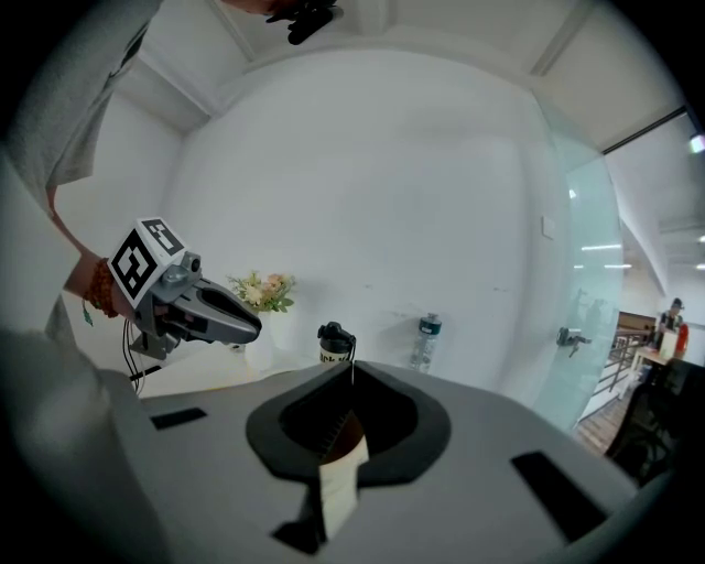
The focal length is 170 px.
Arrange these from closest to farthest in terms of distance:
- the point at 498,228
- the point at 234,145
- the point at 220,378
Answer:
the point at 220,378 < the point at 498,228 < the point at 234,145

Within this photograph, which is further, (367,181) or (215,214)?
(215,214)

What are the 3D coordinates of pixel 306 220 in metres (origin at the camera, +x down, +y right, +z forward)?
(-0.222, -0.172, 0.591)

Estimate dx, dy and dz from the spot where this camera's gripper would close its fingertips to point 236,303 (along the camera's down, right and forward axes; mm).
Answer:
(-19, -163, 107)

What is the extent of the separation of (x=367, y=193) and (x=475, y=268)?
46.8 centimetres

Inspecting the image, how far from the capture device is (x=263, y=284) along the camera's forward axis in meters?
0.462

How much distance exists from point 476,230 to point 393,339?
0.491 m

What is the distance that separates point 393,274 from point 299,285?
1.130ft

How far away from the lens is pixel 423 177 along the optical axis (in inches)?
20.61

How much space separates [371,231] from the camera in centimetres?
55.7

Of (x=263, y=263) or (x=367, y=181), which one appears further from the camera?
(x=263, y=263)

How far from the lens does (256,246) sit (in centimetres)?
62.8

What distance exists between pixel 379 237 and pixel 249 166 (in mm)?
717

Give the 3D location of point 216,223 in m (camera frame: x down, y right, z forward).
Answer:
(-0.283, -0.676, 0.666)

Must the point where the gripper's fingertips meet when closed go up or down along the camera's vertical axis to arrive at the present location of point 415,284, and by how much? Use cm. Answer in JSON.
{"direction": "up", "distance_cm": 3.7}

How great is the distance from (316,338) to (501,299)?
713mm

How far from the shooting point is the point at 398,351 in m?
0.554

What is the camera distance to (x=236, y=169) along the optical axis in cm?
64.7

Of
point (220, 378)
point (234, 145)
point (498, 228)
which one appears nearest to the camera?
point (220, 378)

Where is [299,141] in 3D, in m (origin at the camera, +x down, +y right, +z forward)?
(-0.615, -0.238, 0.593)

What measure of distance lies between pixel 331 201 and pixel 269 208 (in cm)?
26.9

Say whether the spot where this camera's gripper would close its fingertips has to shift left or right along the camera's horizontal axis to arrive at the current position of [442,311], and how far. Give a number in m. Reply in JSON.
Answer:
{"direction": "right", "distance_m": 0.317}

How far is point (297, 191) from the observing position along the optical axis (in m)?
0.595

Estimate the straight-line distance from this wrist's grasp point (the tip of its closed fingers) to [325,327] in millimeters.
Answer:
329

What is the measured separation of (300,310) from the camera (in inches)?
23.76

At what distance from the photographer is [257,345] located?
457 millimetres
